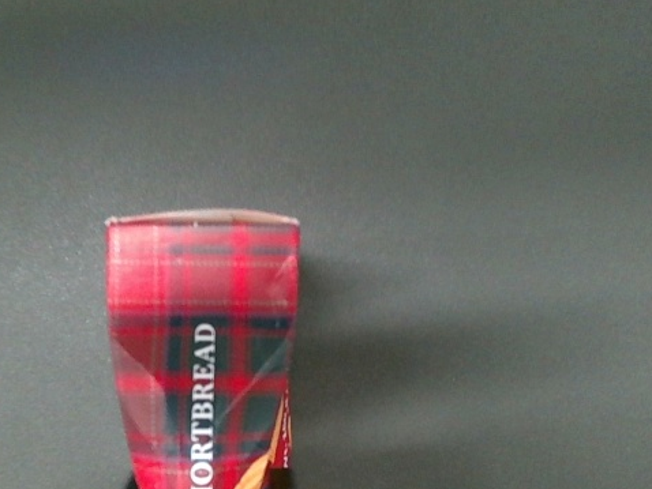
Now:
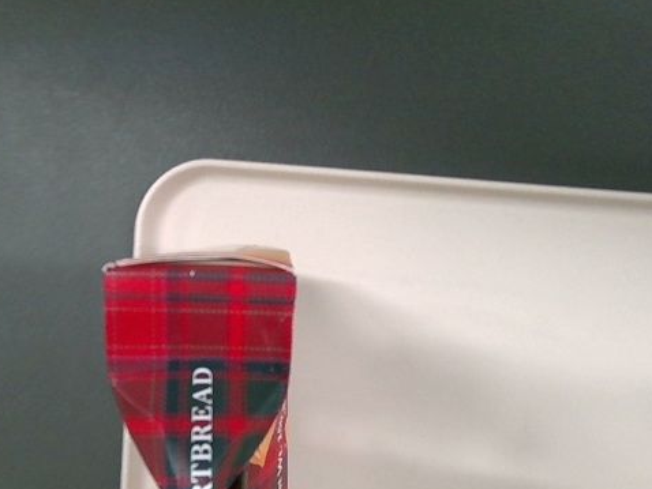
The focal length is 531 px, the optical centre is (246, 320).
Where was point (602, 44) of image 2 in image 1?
out of view
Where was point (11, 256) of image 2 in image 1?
[639, 381]
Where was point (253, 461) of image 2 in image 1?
moved
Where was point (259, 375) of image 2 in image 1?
moved
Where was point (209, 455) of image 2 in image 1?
moved
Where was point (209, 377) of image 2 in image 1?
moved
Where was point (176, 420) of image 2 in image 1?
moved
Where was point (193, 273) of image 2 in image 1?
moved
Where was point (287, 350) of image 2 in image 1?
moved
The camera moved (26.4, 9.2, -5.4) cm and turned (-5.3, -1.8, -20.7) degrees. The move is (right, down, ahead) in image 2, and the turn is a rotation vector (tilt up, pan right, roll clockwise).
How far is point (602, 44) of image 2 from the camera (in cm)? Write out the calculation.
In image 1: out of view, so can't triangulate
Estimated depth ≈ 24.2 cm
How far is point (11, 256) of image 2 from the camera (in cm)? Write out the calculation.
In image 1: (639, 381)
Lens distortion: small
Corrected for the turn = (639, 381) rotated by (5.3, 1.8, 20.7) degrees = (619, 472)
Shift in x = 619 − 11 = 608 px
Pixels from centre = 619 − 246 = 373 px
Depth = (focal length × move right − pixels from centre × move ahead) ÷ shift = (531 × 26.4 − 373 × (-5.4)) ÷ 608 = (14018.4 − (-2014.2)) ÷ 608 = 16032.6 ÷ 608 = 26.4 cm
